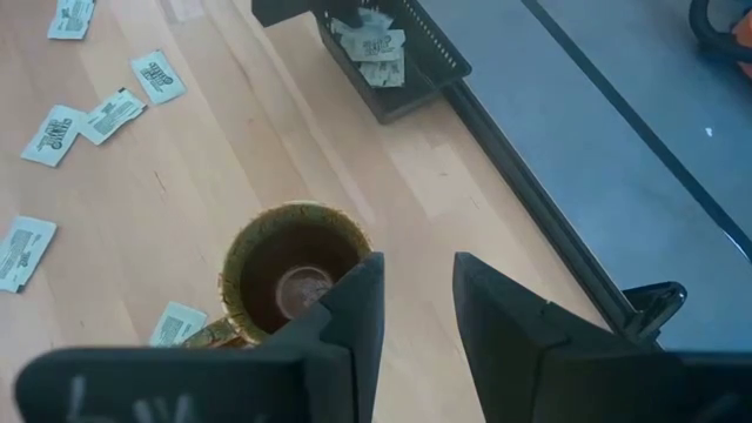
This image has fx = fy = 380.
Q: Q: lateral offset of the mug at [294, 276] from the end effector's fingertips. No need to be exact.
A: The lateral shift required before the jaws line up with the mug at [294, 276] is 3 inches to the left.
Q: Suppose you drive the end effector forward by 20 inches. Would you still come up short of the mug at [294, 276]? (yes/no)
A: no
